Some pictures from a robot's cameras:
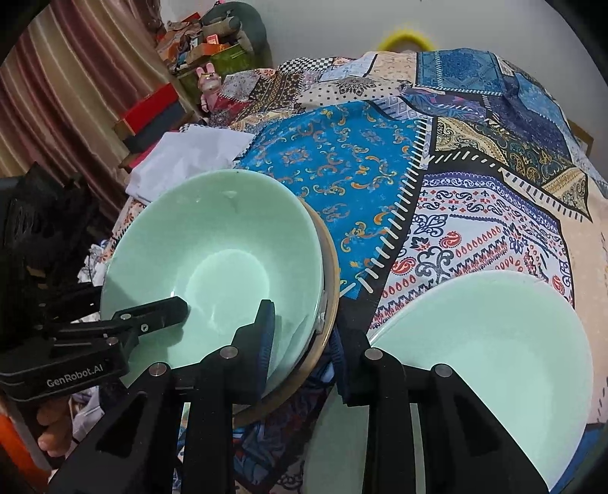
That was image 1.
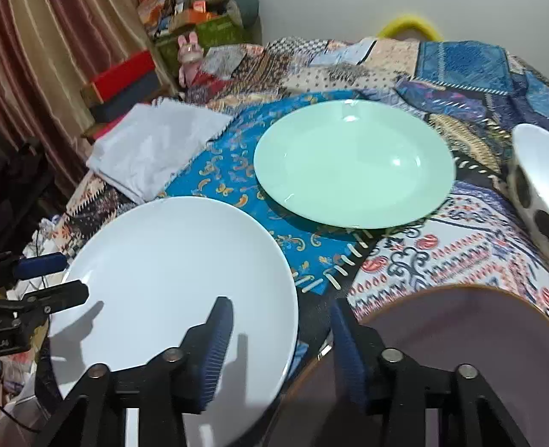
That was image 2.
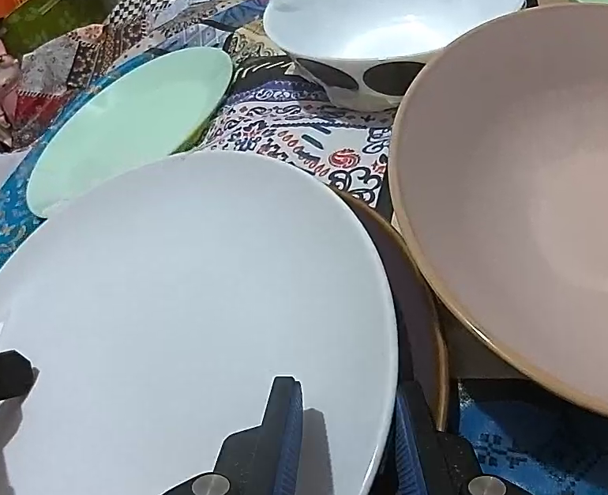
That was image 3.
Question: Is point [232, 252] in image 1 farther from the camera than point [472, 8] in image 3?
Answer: no

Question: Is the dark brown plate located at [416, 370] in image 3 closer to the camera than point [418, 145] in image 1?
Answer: yes

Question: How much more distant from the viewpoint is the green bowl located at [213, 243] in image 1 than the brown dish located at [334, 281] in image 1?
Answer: about 6.4 cm

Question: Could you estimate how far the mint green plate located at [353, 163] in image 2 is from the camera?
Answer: about 22.9 cm

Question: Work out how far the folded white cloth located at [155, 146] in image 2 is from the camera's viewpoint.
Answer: about 58.9 cm

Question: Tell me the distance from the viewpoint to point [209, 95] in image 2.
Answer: about 77.4 cm

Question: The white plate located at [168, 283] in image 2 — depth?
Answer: about 18.1 cm

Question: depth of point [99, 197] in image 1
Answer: about 109.1 cm

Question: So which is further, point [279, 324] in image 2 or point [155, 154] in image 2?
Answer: point [155, 154] in image 2

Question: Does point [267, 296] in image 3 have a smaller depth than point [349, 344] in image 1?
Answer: no

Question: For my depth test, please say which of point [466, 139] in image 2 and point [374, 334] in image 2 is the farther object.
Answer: point [466, 139] in image 2

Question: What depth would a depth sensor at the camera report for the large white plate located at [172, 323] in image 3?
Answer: about 17.4 cm

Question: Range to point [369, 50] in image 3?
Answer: about 29.0 cm

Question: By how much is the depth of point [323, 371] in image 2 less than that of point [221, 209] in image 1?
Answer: 4.6 cm

